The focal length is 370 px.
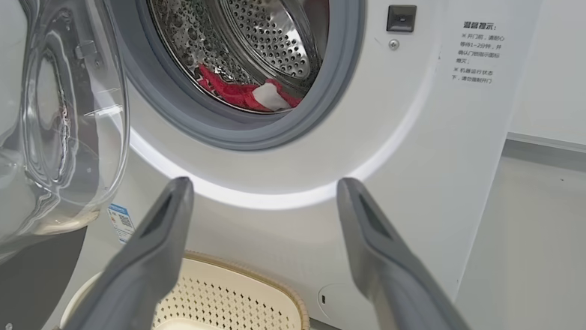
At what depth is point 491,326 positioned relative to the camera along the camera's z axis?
0.557m

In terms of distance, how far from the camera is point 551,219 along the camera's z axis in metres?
0.755

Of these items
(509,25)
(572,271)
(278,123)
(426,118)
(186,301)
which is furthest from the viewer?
(572,271)

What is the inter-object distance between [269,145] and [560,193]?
0.719 m

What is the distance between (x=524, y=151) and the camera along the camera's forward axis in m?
0.967

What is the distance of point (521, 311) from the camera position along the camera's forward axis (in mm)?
578

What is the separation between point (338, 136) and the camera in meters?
0.384

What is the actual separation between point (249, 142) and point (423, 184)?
0.193m

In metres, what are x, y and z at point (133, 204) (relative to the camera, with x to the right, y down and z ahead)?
(-0.261, 0.063, 0.567)

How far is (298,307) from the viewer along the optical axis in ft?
1.413

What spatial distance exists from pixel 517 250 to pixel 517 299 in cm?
11.9

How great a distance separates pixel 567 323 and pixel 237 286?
0.487 m

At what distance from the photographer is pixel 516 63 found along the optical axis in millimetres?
279

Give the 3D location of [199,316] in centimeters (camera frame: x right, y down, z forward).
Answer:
(-14.2, 23.0, 53.2)

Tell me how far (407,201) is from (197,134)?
0.257 m

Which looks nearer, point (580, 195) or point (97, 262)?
point (97, 262)

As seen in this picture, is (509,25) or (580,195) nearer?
(509,25)

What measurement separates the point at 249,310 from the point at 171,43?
393 mm

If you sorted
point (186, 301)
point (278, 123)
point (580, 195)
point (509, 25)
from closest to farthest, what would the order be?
point (509, 25), point (278, 123), point (186, 301), point (580, 195)

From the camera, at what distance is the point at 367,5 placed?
0.310 meters

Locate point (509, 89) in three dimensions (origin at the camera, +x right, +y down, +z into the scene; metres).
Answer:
(0.158, -0.055, 0.289)

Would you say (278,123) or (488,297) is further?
(488,297)

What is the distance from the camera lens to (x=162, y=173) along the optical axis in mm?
489
